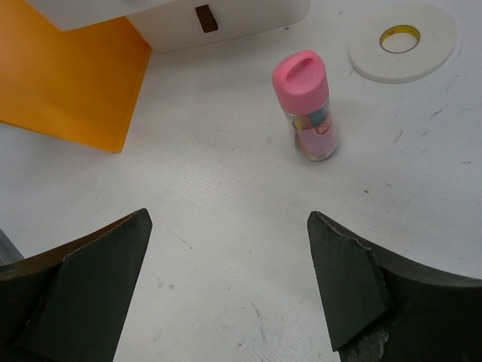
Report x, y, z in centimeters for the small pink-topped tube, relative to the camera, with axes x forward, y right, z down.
(22.2, 4.4, -7.7)
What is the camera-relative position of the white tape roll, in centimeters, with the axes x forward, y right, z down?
(33.1, 21.0, -18.5)
